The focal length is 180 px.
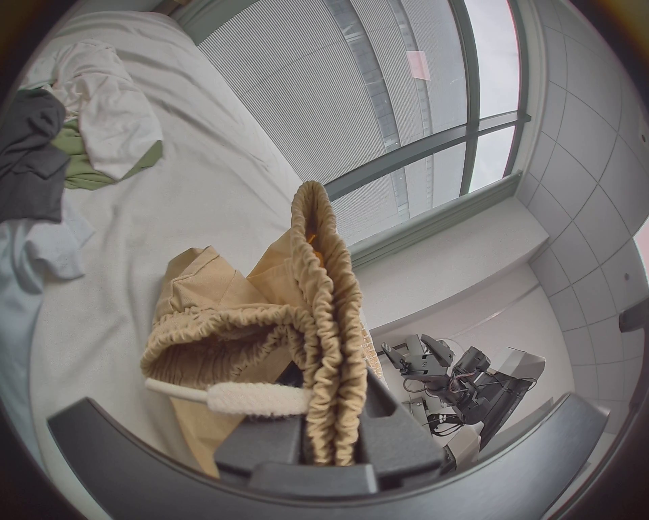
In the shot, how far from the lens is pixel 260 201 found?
18.34 inches

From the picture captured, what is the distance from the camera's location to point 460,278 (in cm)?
165.3

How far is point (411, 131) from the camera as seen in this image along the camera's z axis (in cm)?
110.2

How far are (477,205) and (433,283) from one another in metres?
1.117

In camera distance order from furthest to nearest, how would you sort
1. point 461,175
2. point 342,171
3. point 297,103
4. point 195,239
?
1. point 461,175
2. point 342,171
3. point 297,103
4. point 195,239

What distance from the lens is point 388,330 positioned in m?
2.201

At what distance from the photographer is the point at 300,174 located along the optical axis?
1.266 meters

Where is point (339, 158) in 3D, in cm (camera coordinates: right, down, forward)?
(11.6, -77.9, 122.9)

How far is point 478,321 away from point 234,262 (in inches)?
116.86

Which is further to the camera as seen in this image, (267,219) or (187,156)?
(267,219)

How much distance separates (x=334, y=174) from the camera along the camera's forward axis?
4.381 feet

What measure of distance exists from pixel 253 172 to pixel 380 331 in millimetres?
2280

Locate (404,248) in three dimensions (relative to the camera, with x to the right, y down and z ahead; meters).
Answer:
(0.972, -0.139, 1.998)

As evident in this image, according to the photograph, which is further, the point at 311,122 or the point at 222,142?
the point at 311,122

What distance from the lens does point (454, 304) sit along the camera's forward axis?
206.5 cm

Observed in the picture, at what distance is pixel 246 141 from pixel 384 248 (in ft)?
5.650

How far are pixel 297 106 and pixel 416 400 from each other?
3.146 metres

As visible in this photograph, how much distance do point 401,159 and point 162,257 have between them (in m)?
1.521

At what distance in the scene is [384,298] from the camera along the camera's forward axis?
6.348 feet

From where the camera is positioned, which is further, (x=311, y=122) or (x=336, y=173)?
(x=336, y=173)

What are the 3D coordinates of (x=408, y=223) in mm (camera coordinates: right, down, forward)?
(886, -385, 1721)

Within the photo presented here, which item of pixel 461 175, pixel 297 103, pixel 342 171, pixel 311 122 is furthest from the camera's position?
pixel 461 175

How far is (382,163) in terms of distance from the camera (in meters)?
1.246
